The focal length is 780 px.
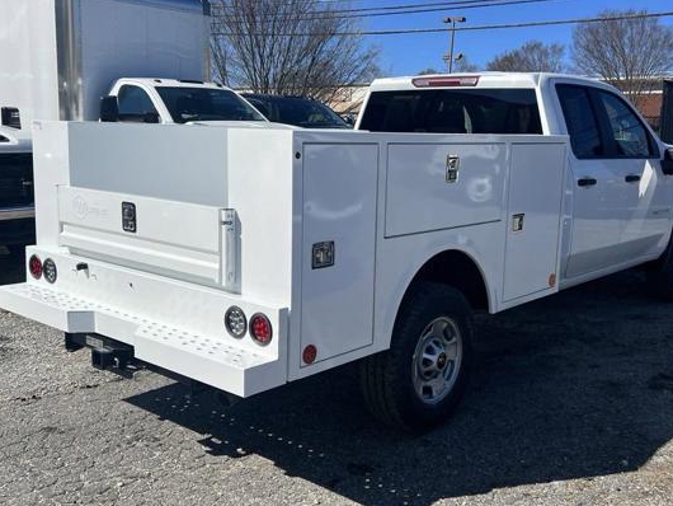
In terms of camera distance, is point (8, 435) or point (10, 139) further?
point (10, 139)

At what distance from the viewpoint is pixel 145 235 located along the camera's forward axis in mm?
3994

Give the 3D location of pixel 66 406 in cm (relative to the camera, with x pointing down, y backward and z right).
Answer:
(94, -484, -165)

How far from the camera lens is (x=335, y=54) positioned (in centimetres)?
2833

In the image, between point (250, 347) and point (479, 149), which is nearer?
point (250, 347)

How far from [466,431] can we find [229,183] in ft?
6.84

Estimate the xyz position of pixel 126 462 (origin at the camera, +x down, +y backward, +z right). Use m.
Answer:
(1.09, -4.12, -1.10)

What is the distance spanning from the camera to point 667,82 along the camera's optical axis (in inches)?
615

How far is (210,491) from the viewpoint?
3.83m

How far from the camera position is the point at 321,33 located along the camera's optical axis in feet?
90.5

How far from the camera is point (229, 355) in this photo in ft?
11.2

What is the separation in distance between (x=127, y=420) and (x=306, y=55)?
2445 centimetres

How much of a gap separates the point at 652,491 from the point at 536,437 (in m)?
0.75

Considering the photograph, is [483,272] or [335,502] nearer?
[335,502]

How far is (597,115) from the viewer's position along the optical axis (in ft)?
19.9

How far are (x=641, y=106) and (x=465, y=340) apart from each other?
53271 mm

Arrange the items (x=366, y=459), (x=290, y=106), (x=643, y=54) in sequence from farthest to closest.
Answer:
(x=643, y=54) → (x=290, y=106) → (x=366, y=459)

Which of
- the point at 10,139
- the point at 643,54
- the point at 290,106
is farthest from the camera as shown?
the point at 643,54

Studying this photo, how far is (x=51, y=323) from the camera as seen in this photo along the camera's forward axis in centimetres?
420

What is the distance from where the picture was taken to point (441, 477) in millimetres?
3974

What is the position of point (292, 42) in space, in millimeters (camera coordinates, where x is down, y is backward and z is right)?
(-7398, -27510, -1537)

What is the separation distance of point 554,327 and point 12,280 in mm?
5450

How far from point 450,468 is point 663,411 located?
1.69 meters
